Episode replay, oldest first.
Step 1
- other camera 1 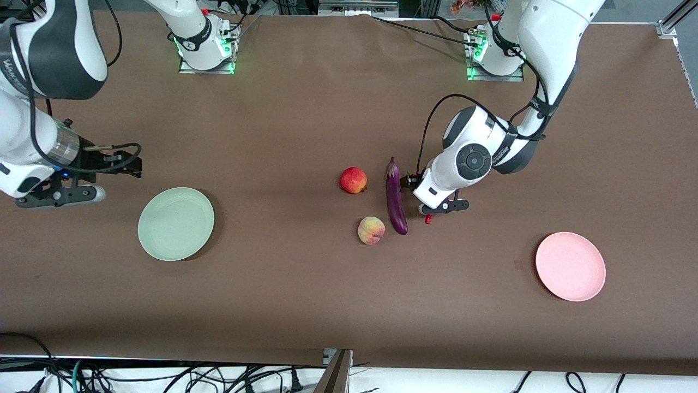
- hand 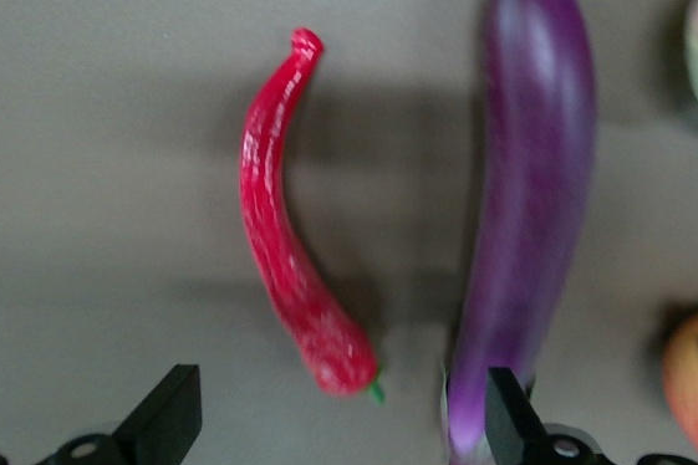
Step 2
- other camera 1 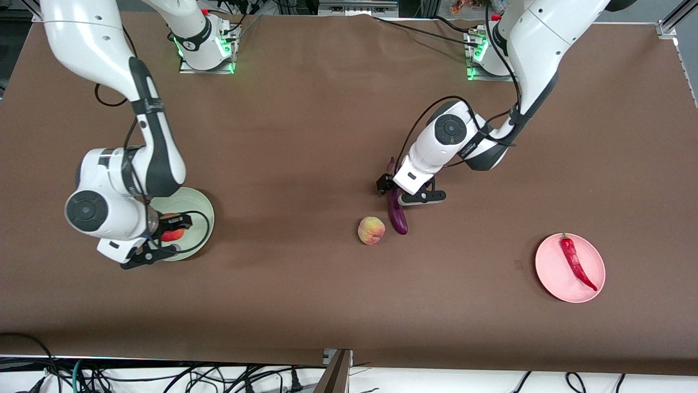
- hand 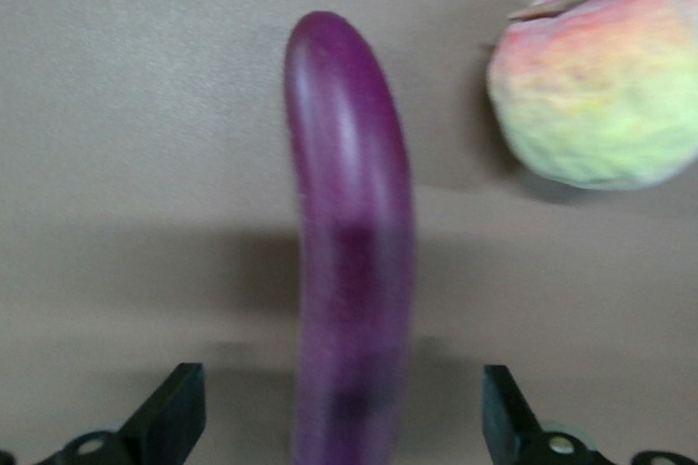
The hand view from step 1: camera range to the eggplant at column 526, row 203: 179 millimetres.
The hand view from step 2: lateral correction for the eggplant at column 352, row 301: 3 millimetres to the right.
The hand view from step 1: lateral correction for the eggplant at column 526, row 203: Right.
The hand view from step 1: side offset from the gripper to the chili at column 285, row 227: 26 millimetres to the left.
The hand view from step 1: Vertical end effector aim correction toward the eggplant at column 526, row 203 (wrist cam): Up.
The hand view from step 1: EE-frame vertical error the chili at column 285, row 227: 45 millimetres up.
